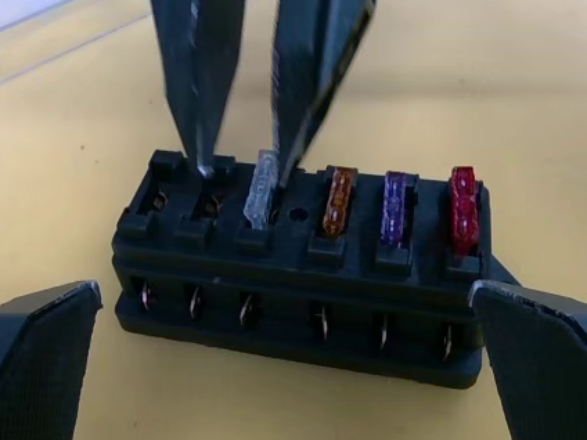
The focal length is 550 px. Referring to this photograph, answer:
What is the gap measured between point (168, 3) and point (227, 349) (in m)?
0.086

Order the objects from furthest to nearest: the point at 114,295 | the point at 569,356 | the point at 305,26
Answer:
the point at 114,295
the point at 305,26
the point at 569,356

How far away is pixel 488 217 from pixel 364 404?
0.174 ft

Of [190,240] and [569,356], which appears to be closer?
[569,356]

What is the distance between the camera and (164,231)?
133 mm

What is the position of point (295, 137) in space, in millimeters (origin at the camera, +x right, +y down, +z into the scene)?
(0, -18, 120)

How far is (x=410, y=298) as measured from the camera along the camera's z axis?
0.124 meters

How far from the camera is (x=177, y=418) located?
0.129 m

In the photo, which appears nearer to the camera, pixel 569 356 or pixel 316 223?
pixel 569 356

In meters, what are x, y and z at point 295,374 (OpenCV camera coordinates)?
(0.000, 0.040, 0.138)

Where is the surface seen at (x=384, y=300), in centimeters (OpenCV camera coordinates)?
(2.0, 1.9, 12.6)

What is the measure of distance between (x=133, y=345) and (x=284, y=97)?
0.258ft

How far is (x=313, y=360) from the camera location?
13.7 centimetres

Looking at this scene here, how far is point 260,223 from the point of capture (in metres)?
0.129

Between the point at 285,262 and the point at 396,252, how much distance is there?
0.025 metres

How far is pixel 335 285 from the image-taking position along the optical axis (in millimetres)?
126

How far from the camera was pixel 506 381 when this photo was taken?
9.3 cm

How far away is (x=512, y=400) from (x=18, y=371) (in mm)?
76

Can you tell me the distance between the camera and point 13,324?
0.228 ft

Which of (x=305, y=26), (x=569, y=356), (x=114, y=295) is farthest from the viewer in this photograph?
(x=114, y=295)

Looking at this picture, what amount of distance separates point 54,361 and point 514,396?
0.073 metres

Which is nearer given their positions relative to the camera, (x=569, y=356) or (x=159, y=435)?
(x=569, y=356)

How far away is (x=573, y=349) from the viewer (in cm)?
7.5
